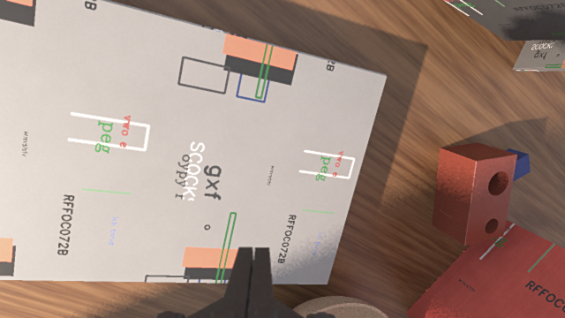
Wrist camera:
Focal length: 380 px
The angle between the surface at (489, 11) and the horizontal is 90°.
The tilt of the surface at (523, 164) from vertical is 90°.
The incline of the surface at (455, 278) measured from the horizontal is 90°.
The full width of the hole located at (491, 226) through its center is 1.4 cm.
